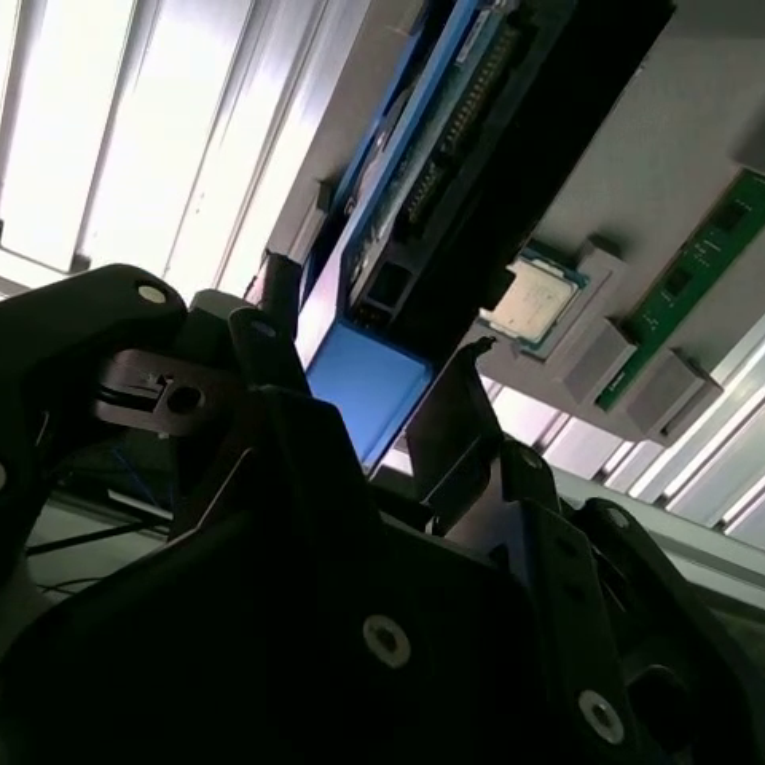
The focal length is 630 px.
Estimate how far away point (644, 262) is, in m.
0.261
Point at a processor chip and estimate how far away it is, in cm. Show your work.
Location: (542, 294)
Endpoints: (509, 335), (550, 267)
Apparent span = sqrt((550 - 509)**2 + (335 - 267)**2) = 79 px
Physical span ~ 3.2 cm
Distance from the camera = focal length * physical span / apparent span = 630 * 3.2 / 79 = 25.5 cm
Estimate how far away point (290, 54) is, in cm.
23.4
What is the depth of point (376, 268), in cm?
11.5
